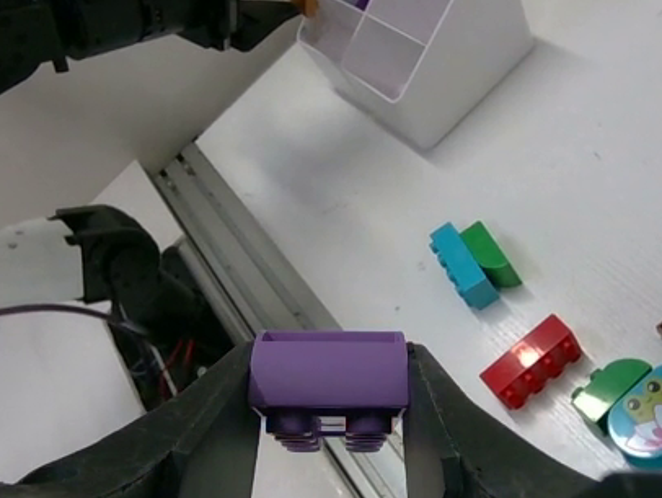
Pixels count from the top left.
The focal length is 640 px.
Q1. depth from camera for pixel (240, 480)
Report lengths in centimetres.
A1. 11.7 cm

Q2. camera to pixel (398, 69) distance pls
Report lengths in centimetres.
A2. 56.1 cm

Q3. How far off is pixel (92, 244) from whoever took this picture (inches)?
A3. 20.2 in

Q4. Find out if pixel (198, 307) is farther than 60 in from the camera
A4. No

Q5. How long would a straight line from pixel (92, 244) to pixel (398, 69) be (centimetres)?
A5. 29.5 cm

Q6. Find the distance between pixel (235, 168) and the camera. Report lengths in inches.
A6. 28.9 in

